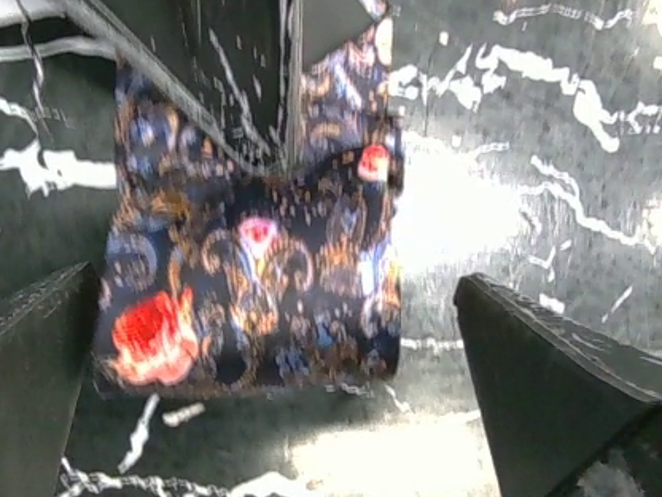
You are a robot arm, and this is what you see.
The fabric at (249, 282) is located 2.1 centimeters from the end effector's fingertips.
